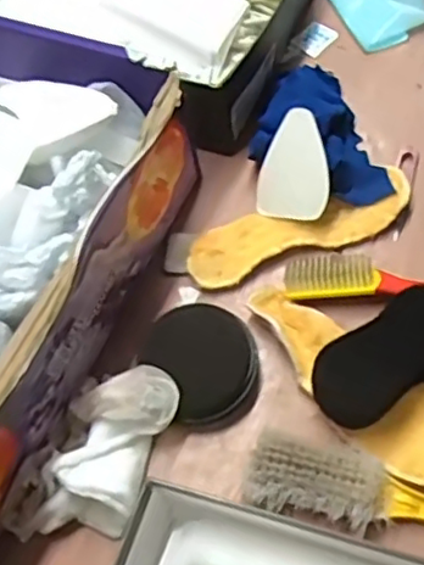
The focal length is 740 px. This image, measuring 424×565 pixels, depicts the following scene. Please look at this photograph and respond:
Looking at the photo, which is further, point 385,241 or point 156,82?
point 385,241

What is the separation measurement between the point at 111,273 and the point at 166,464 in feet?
0.493

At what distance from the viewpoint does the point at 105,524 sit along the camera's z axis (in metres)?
0.575

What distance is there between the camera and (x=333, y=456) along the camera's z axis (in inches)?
21.55

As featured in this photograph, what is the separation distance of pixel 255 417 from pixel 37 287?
0.194m

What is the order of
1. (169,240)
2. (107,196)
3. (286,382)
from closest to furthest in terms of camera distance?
(107,196), (286,382), (169,240)

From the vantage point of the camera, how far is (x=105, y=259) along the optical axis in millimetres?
577

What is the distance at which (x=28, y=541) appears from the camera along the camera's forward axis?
0.581m

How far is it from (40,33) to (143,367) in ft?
0.949

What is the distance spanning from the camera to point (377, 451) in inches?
21.88

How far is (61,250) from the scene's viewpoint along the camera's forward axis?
0.542m

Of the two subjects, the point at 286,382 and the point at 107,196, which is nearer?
the point at 107,196

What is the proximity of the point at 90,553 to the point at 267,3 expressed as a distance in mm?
549

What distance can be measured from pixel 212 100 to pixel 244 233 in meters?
0.130

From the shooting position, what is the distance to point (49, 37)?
2.033 feet

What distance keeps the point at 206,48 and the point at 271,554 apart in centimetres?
47.9

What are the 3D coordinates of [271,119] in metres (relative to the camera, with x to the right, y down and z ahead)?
(0.057, -0.158, 0.705)

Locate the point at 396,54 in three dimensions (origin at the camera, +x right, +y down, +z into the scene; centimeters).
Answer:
(19.3, -23.9, 73.9)

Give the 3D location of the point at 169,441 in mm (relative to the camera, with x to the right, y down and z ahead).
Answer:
(-30, 119, 599)

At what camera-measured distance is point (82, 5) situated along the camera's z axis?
775mm

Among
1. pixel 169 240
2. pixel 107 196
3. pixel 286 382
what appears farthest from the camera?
pixel 169 240

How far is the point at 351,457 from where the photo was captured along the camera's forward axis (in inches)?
21.56

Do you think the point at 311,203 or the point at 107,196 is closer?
the point at 107,196
